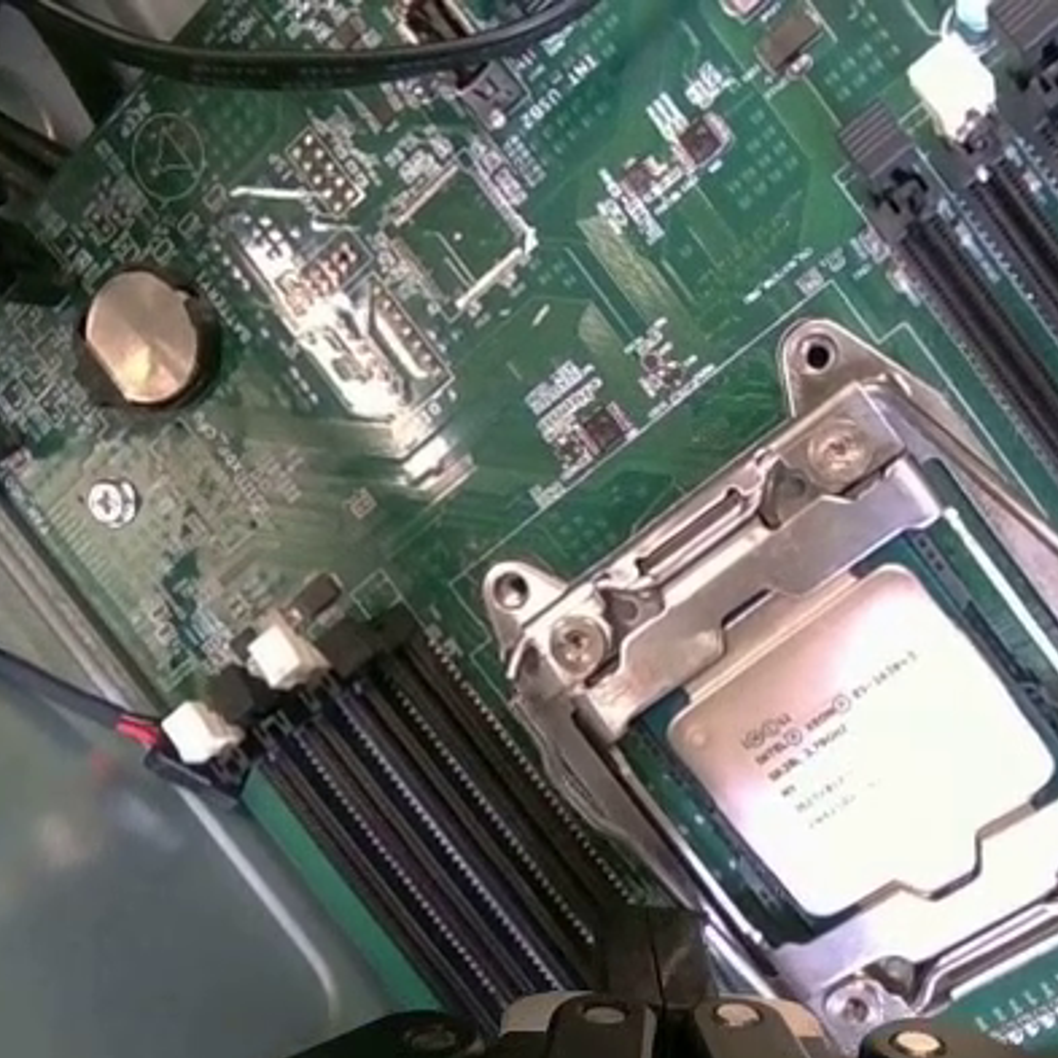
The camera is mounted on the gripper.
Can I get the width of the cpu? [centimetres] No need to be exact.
4 centimeters.
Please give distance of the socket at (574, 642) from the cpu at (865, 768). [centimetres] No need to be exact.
5 centimeters.
